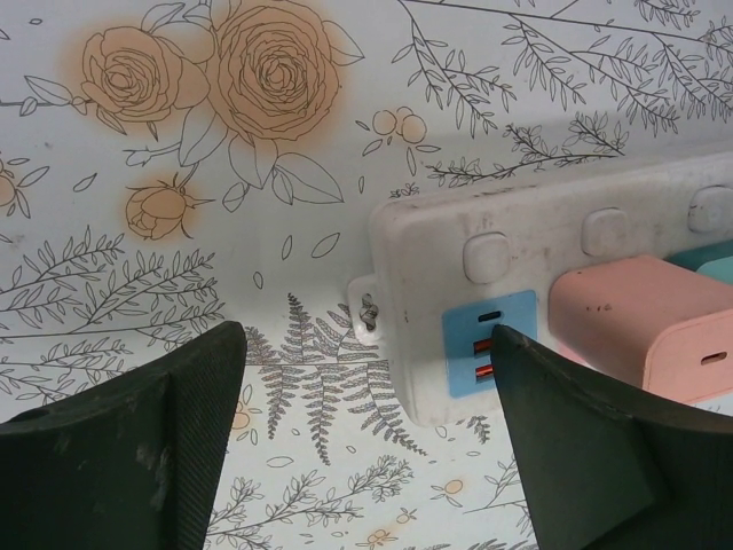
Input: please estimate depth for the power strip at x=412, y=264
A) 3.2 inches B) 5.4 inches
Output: B
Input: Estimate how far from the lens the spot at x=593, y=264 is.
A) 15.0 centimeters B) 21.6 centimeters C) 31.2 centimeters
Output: A
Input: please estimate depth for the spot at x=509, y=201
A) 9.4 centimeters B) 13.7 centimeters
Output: B
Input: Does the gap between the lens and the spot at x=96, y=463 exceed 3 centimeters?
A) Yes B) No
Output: A
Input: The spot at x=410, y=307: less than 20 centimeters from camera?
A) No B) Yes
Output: B
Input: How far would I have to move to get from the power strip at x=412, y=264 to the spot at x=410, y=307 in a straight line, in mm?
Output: 14 millimeters
